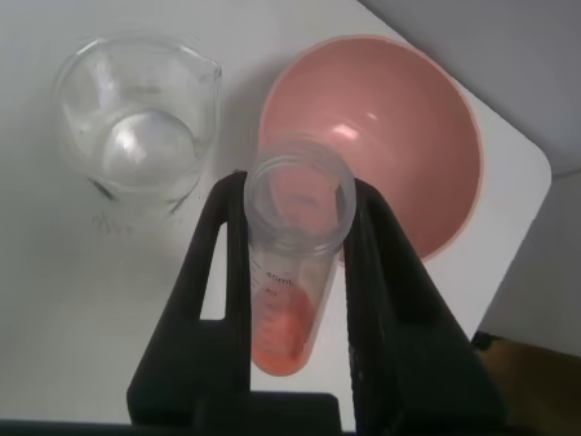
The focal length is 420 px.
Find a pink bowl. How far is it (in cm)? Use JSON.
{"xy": [363, 93], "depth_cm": 30.4}
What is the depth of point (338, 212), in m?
0.108
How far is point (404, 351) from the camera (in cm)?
7.4
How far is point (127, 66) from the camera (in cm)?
21.4
